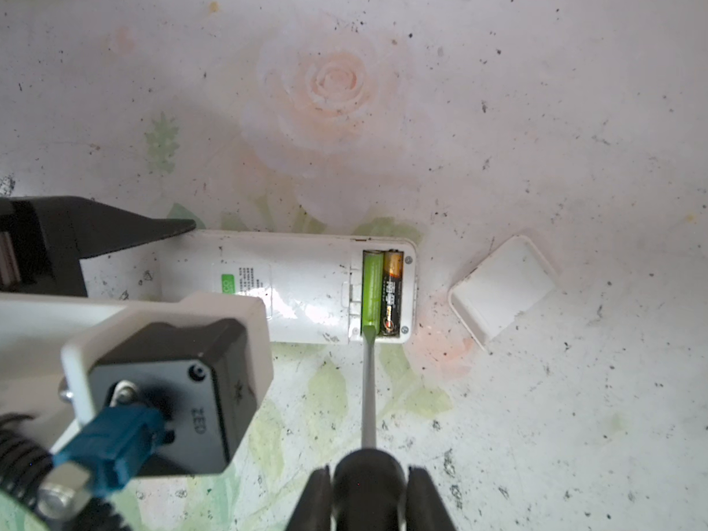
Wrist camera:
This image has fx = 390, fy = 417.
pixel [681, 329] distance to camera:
21 centimeters
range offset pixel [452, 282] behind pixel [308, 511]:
15 centimeters
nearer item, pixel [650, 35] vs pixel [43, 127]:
Pixel [650, 35]
